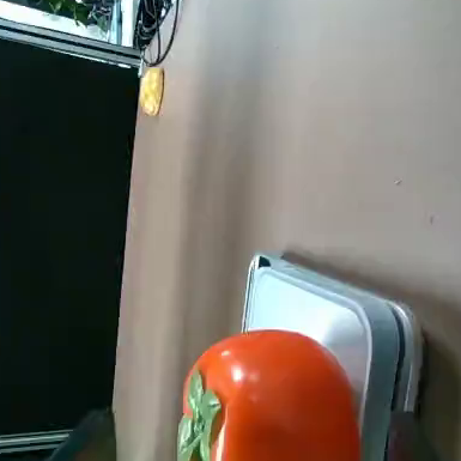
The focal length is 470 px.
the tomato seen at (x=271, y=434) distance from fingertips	11 millimetres
